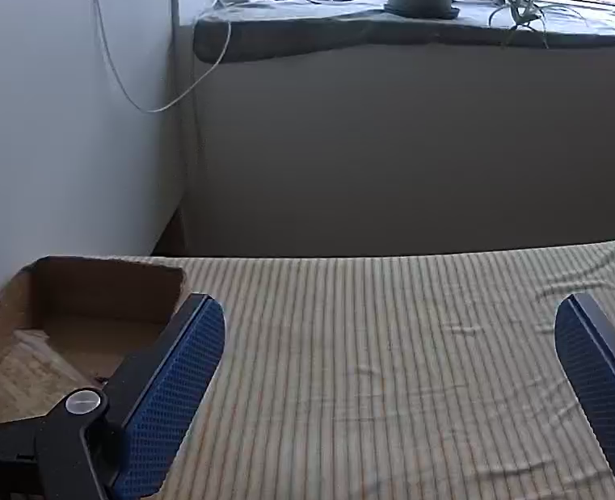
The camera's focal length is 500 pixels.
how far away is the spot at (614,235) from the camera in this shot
around 960 mm
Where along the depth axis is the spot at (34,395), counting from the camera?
around 273 mm
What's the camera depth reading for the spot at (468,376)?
around 375 mm
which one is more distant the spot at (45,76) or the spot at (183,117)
the spot at (183,117)
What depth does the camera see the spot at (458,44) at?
around 762 mm
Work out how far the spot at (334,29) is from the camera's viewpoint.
around 769 mm
